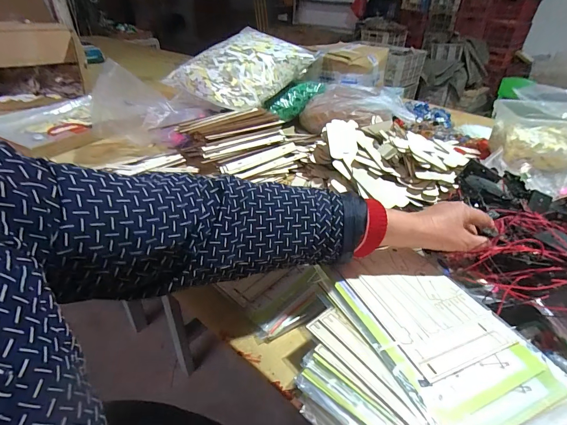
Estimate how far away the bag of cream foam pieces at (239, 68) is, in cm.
89.0
